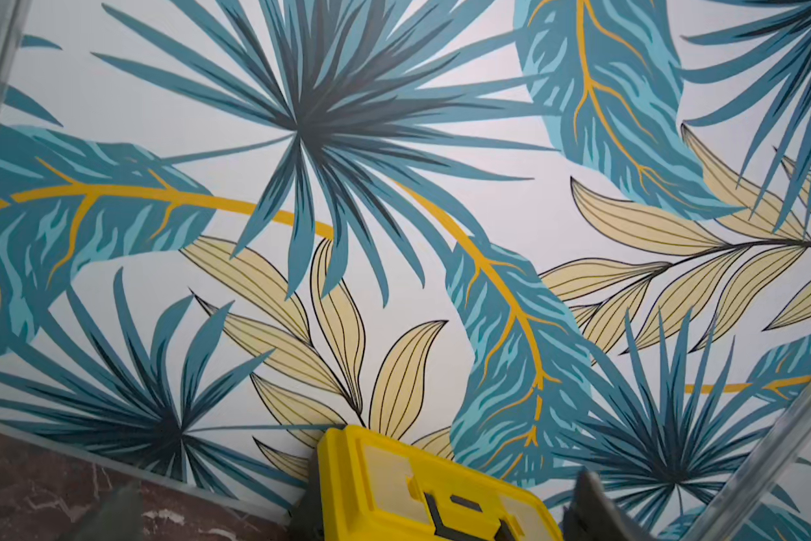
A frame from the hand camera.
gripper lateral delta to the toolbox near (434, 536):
Right: 8.9 cm.
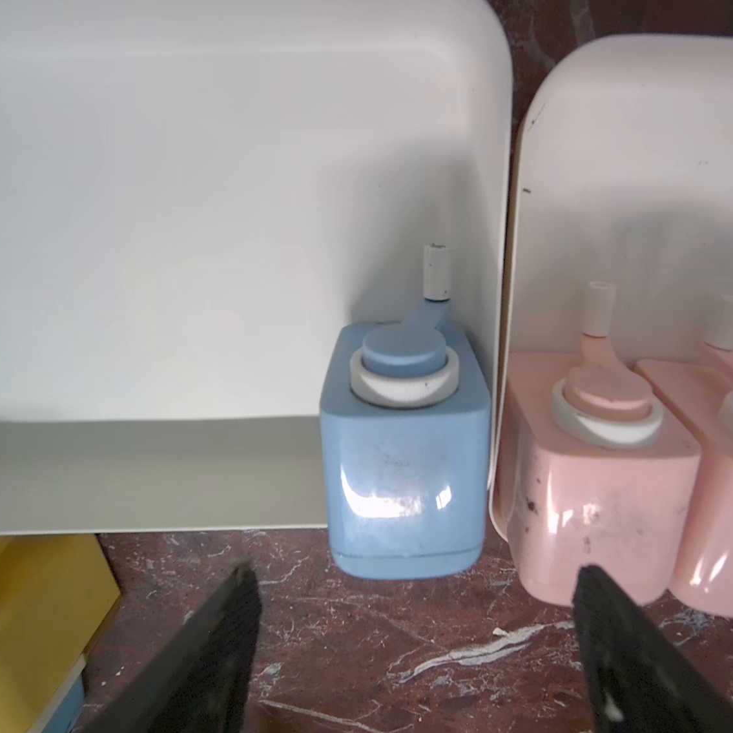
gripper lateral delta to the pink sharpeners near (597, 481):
Right: 5.6 cm.
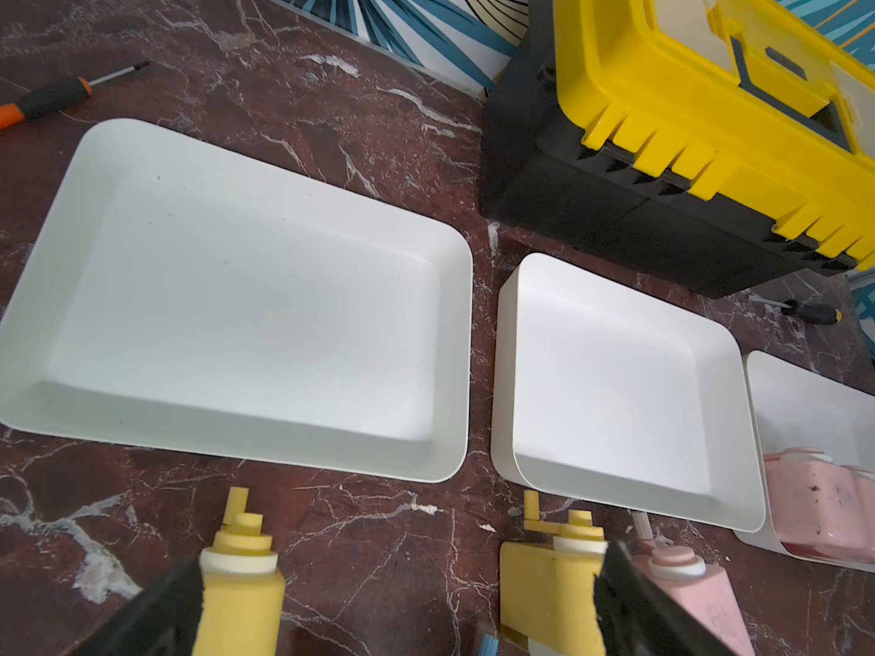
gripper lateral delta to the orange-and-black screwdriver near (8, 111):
Left: 25.2 cm.
